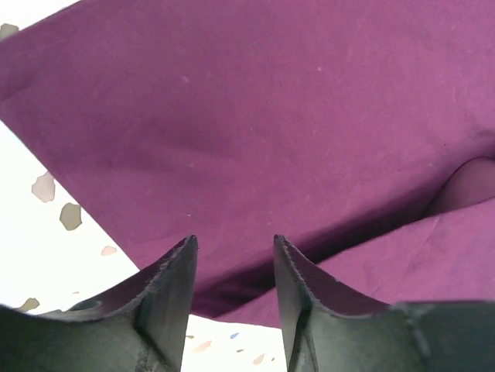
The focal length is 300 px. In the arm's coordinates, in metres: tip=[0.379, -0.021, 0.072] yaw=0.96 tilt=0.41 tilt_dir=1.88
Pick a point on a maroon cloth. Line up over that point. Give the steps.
Maroon cloth: pixel (234, 123)
Where the gripper would land: (215, 182)
Gap right in the picture ~ 0.013 m
Gap up in the picture ~ 0.039 m
Picture right, in the arm's axes = (cos(yaw), sin(yaw)) = (cos(0.96), sin(0.96)) = (0.574, 0.819)
Picture up, in the arm's axes = (-sin(yaw), cos(yaw)) = (-0.819, 0.574)
Move = gap right * picture right + gap up * picture up = 0.013 * (0.574, 0.819) + 0.039 * (-0.819, 0.574) = (-0.024, 0.033) m
New position = tip + move = (0.379, -0.021) + (-0.024, 0.033) = (0.355, 0.012) m
Length of the move = sqrt((-0.024)**2 + 0.033**2) = 0.041 m
Lined up before the move (within 0.02 m)? 0.041 >= 0.02, so no
